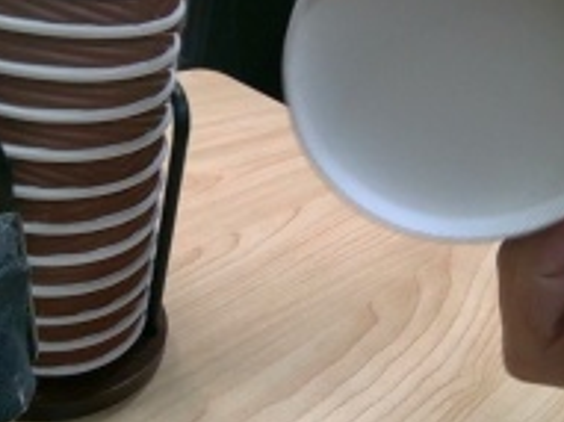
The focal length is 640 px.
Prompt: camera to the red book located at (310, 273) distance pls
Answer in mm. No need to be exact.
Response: not found

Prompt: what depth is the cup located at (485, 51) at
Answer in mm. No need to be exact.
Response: 130

